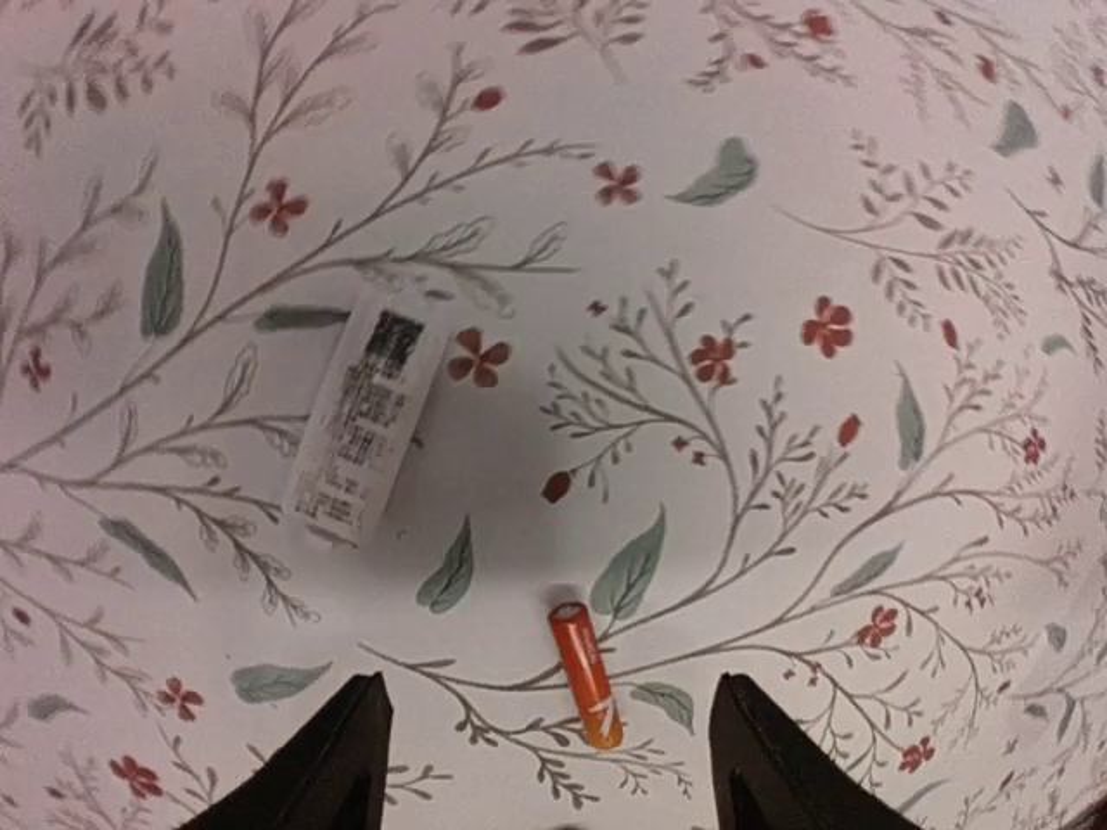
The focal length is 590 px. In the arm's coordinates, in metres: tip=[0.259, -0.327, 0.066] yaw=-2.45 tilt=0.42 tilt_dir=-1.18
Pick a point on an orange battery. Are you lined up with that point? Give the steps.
Orange battery: at (571, 621)
Where the gripper would land: (523, 608)
Offset right in the image ≈ 0.012 m
Offset up in the image ≈ -0.002 m
Image right, in the arm's axes = (cos(yaw), sin(yaw)) = (cos(-2.45), sin(-2.45)) = (-0.770, -0.638)
Image up, in the arm's axes = (-sin(yaw), cos(yaw)) = (0.638, -0.770)
Move = offset right × image right + offset up × image up = 0.012 × (-0.770, -0.638) + (-0.002) × (0.638, -0.770) = (-0.011, -0.006) m
Goal = tip + move = (0.259, -0.327) + (-0.011, -0.006) = (0.248, -0.333) m
Distance to move = √((-0.011)² + (-0.006)²) = 0.013 m
Lined up (within 0.02 m)? 0.013 < 0.02, so yes
